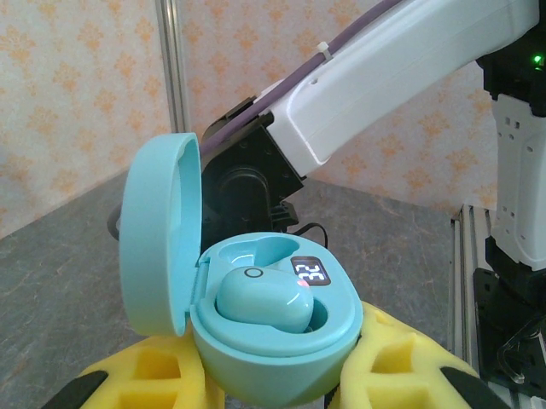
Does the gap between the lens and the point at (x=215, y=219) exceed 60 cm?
nope
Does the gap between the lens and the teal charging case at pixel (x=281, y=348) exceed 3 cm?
yep
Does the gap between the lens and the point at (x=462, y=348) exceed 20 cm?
yep
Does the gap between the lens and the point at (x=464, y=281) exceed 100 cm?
nope
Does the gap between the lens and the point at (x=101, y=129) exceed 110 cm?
nope
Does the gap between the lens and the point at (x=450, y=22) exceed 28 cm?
nope
